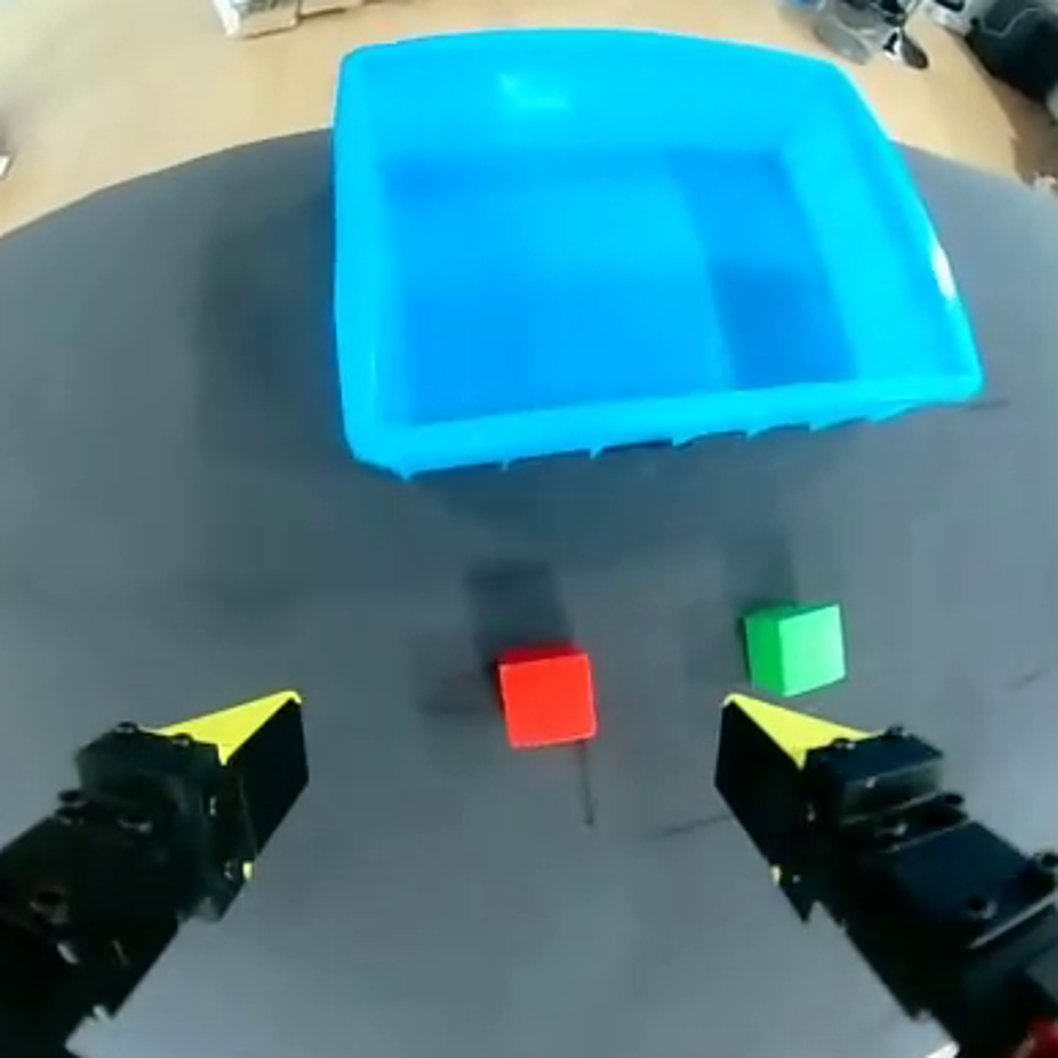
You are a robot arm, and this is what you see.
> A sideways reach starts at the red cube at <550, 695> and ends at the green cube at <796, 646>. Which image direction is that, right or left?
Right.
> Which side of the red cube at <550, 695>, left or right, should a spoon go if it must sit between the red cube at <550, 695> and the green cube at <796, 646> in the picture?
Right.
